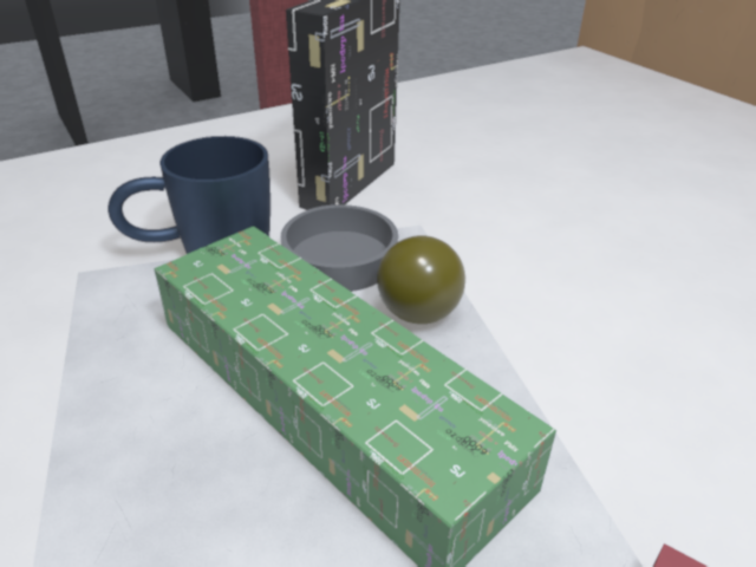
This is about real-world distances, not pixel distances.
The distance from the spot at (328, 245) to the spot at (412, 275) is 124 mm.
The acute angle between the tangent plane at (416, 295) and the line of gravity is 15 deg.
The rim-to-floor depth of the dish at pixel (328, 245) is 21 mm.
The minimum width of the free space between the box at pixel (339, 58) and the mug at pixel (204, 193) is 40 mm.
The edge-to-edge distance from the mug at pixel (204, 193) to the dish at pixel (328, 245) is 12 mm.
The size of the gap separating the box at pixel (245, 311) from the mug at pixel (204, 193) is 23 mm.
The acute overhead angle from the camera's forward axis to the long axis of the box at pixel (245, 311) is 44 deg.
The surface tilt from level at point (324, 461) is 90 deg.
